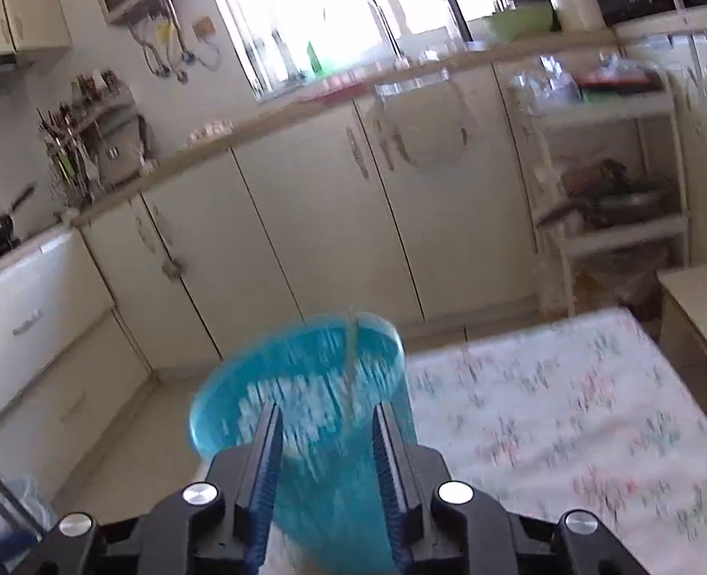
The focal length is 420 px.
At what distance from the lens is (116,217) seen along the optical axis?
123.2 centimetres

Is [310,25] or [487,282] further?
[310,25]

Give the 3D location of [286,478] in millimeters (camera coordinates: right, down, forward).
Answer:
(-31, 91, 182)

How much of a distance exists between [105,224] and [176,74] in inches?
29.10

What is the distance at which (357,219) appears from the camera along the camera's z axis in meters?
1.124

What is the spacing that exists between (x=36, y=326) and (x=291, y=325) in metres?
0.843

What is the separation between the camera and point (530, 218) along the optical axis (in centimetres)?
103.5

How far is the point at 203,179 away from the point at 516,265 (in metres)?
0.929

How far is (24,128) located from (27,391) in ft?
4.663

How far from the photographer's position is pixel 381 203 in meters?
1.091

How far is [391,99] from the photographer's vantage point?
84.4cm

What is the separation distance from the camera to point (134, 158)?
1543mm

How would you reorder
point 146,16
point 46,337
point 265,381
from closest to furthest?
point 265,381 → point 46,337 → point 146,16

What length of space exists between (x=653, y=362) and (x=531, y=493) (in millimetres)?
186

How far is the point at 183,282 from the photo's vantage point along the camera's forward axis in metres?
1.309

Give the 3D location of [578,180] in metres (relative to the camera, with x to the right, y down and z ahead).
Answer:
(0.531, -0.258, 0.857)

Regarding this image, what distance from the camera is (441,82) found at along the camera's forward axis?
0.819m

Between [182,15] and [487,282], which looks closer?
[487,282]

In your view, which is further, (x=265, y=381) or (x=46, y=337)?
(x=46, y=337)

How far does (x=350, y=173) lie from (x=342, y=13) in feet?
2.715

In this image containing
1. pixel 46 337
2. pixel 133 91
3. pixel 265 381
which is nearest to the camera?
pixel 265 381

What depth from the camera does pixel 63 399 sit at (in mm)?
1085

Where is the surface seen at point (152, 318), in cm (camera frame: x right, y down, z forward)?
(-73.8, 10.6, 140.2)
